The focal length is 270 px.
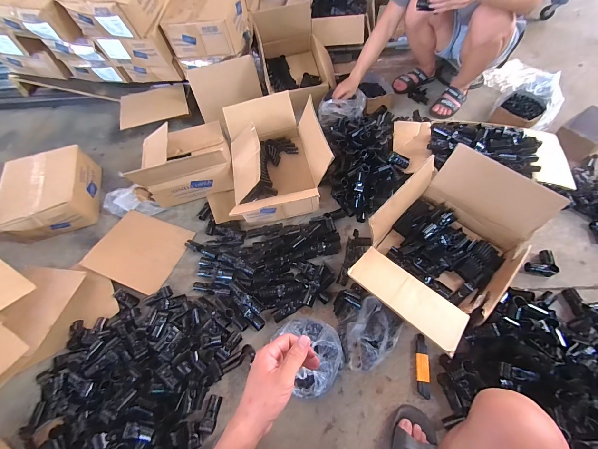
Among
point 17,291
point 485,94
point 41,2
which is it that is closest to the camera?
point 17,291

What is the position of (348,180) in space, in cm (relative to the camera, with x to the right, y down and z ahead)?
(17.4, -15.7, 96.2)

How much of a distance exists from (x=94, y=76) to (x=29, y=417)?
1.405 m

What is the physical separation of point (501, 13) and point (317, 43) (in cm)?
75.9

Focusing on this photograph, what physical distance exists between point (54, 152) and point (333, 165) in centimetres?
109.3

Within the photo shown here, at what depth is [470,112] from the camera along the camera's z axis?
4.242 ft

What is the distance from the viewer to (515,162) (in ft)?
2.914

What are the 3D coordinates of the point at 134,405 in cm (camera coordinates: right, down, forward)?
(-42.3, 46.6, 70.1)

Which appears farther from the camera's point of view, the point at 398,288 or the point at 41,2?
the point at 41,2

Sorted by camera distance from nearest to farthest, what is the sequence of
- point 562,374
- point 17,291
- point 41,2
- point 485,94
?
point 562,374
point 17,291
point 41,2
point 485,94

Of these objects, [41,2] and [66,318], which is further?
[41,2]

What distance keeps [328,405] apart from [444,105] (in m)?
1.305

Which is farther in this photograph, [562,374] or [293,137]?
[293,137]

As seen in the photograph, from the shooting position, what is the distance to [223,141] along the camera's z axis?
1061 mm

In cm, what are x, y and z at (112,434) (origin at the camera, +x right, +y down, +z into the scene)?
(-45.5, 51.0, 66.3)

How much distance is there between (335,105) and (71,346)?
127.1 centimetres

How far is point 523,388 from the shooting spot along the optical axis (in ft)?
2.006

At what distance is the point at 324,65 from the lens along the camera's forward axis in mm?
1322

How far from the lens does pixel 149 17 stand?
106.9cm

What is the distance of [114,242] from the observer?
3.159 feet

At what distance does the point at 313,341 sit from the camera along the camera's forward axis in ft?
2.443

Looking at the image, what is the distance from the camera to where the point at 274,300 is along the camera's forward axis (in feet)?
2.731

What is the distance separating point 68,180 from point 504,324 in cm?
145.1
